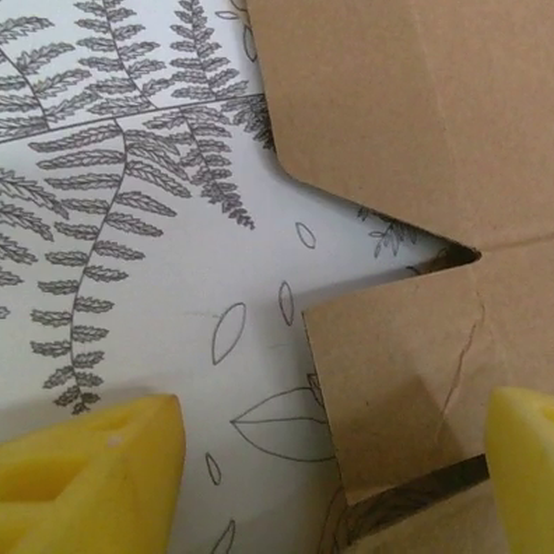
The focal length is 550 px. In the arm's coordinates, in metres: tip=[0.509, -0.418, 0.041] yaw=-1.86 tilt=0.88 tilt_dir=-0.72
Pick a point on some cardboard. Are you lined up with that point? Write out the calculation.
Cardboard: at (518, 67)
Going straight down, the gripper lands at: (319, 417)
Gap right in the image ≈ 0.058 m
Gap up in the image ≈ 0.088 m
Image right, in the arm's axes = (cos(yaw), sin(yaw)) = (cos(-1.86), sin(-1.86)) = (-0.285, -0.958)
Image up, in the arm's axes = (-sin(yaw), cos(yaw)) = (0.958, -0.285)
Move = gap right · image right + gap up · image up = 0.058 · (-0.285, -0.958) + 0.088 · (0.958, -0.285) = (0.068, -0.081) m
New position = tip + move = (0.509, -0.418) + (0.068, -0.081) = (0.577, -0.499) m
Distance to move = √(0.068² + (-0.081)²) = 0.106 m
Lined up (within 0.02 m)? 0.106 ≥ 0.02, so no
